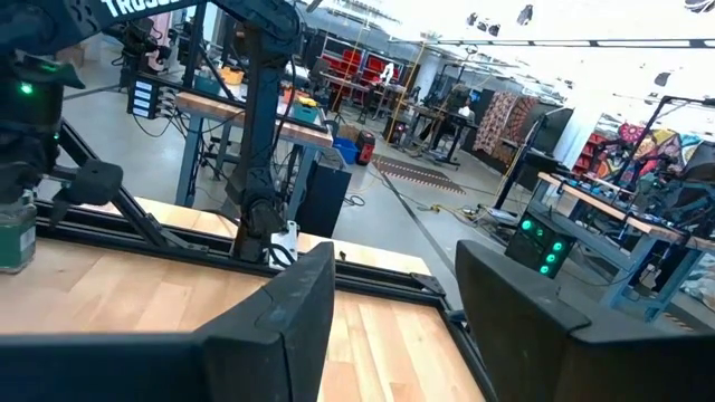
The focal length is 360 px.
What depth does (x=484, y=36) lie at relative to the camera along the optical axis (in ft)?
16.716

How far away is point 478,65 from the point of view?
524.9cm

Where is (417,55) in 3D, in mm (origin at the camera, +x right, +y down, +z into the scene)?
(879, -2061, 5203)

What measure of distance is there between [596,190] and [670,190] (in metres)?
0.499

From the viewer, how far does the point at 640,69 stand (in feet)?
14.143

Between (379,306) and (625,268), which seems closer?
(379,306)

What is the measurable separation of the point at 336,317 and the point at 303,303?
53.9 cm

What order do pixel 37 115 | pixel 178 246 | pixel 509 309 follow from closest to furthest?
pixel 509 309 < pixel 37 115 < pixel 178 246

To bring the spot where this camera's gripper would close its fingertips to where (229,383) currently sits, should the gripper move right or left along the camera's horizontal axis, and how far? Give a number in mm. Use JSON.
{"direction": "left", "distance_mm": 25}

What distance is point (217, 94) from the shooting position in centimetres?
196.4

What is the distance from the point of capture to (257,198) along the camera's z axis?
1.863 feet

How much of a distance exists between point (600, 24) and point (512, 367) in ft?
18.274

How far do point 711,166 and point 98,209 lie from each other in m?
3.932

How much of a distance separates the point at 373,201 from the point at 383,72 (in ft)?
7.858

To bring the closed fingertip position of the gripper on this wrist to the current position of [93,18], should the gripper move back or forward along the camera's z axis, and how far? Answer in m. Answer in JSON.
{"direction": "forward", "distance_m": 0.262}

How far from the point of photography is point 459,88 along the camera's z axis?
5281 millimetres

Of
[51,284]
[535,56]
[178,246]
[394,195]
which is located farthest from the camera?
[535,56]

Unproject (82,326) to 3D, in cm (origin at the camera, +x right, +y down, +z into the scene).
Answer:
(-32.1, 15.1, 41.9)

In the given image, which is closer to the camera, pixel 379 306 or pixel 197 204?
pixel 379 306

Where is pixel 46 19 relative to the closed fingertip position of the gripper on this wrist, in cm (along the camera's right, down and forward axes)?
(-30.9, -19.1, 23.7)

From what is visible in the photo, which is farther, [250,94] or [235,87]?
[235,87]

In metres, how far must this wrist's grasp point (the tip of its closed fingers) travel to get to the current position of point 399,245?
2.888

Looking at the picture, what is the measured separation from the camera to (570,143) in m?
4.283

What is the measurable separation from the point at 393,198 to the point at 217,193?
6.647ft

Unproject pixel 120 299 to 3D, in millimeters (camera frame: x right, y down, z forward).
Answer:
(-312, 135, 474)

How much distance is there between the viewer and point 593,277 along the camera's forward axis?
3.446 meters

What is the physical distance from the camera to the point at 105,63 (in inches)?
163.64
